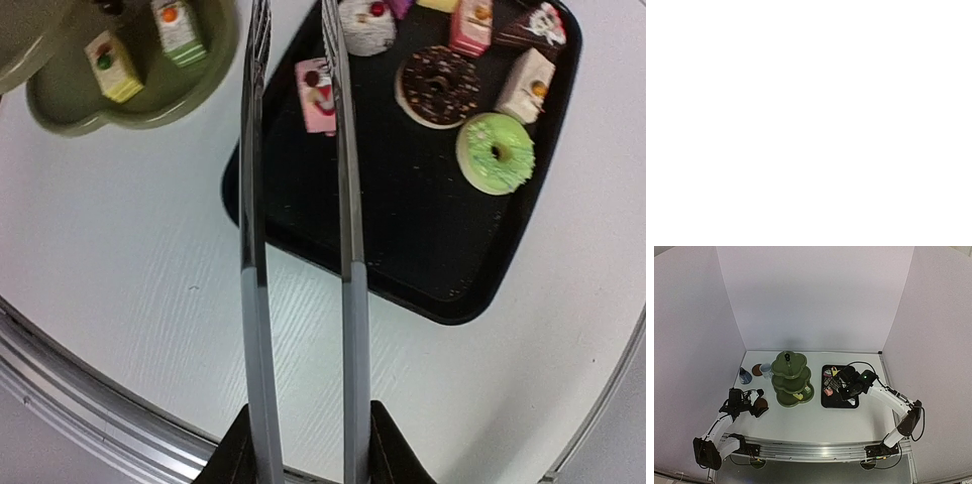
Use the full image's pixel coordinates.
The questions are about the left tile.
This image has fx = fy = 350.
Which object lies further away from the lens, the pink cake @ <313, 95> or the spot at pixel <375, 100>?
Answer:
The spot at pixel <375, 100>, it's more distant.
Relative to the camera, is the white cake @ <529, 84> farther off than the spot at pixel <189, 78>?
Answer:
no
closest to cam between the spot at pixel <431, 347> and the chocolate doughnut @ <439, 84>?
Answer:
The chocolate doughnut @ <439, 84> is the nearer one.
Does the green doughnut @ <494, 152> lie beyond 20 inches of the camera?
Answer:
no
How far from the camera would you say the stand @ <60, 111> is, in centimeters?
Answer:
About 27.3 centimeters from the camera.
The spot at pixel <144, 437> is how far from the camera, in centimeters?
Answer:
30.0 centimeters.
